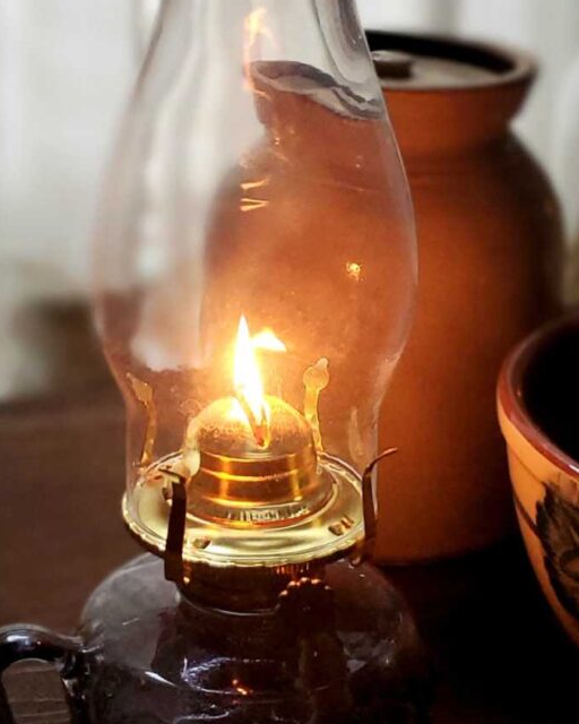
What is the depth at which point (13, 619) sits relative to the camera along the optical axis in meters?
0.48

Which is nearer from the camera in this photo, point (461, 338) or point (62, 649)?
point (62, 649)

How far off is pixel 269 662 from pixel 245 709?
14 millimetres

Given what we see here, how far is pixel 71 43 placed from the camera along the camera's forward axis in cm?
89

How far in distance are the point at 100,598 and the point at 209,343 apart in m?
0.10

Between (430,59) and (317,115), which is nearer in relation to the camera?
(317,115)

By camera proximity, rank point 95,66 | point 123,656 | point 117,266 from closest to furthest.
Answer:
1. point 123,656
2. point 117,266
3. point 95,66

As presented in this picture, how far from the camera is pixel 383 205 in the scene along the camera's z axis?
42 cm

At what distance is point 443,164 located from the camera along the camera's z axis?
482mm

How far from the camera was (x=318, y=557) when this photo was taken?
1.18 ft

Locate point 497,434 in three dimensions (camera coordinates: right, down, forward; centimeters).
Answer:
(7, 3, 50)

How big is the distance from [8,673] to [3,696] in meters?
0.07

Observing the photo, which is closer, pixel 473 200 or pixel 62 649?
pixel 62 649

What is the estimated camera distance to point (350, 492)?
404 millimetres

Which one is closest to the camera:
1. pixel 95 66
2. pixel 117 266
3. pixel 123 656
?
pixel 123 656

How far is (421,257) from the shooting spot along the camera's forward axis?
48 cm

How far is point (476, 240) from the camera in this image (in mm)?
483

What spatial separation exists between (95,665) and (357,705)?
2.7 inches

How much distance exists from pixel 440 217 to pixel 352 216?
0.20 feet

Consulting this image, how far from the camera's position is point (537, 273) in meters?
0.50

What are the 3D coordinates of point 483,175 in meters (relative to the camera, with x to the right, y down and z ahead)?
(0.07, -0.06, 0.49)

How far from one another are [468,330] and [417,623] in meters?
0.10

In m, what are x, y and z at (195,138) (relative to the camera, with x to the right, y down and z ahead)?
(-0.06, -0.14, 0.88)
